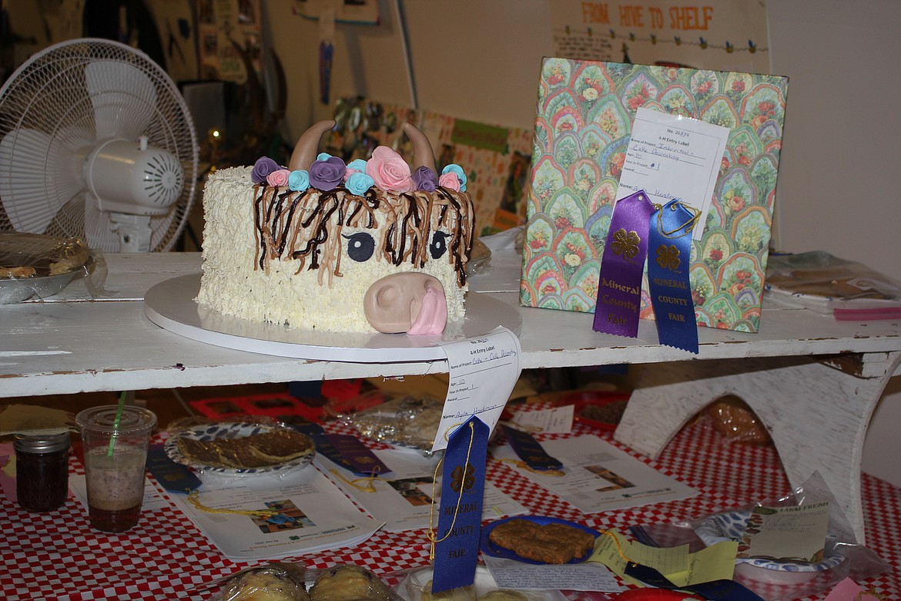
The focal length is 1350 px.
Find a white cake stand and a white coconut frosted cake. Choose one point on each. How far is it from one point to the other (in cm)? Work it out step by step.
White cake stand: pixel (314, 344), depth ≈ 104.1 cm
White coconut frosted cake: pixel (338, 240), depth ≈ 108.8 cm
Offset in the image plane ≈ 8.2 cm
Depth offset = 108.8 − 104.1 = 4.7 cm
Straight-line distance = √(offset in the image plane² + depth offset²) = √(8.2² + 4.7²) = 9.5 cm
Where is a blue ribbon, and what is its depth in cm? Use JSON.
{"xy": [460, 507], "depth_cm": 111.0}
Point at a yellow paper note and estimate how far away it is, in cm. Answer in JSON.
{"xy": [666, 559], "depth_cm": 126.9}
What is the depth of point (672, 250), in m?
1.206
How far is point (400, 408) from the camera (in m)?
1.557
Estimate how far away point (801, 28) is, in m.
1.608
